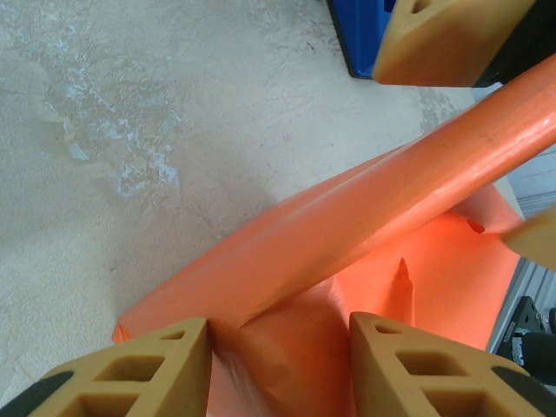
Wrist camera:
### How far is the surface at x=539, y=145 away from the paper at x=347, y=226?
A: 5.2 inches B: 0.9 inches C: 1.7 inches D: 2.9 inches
C

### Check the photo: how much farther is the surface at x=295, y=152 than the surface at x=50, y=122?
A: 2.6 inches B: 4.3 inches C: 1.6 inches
B

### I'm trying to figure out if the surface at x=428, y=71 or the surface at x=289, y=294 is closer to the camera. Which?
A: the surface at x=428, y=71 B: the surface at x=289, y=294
B

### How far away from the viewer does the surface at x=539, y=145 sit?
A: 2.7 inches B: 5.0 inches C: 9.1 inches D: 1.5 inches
A

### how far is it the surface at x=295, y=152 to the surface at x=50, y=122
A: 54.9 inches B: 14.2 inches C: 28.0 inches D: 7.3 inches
D

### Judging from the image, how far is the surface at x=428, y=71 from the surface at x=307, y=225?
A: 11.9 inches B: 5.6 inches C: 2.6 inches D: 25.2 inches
C

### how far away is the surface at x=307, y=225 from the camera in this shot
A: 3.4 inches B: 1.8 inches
A

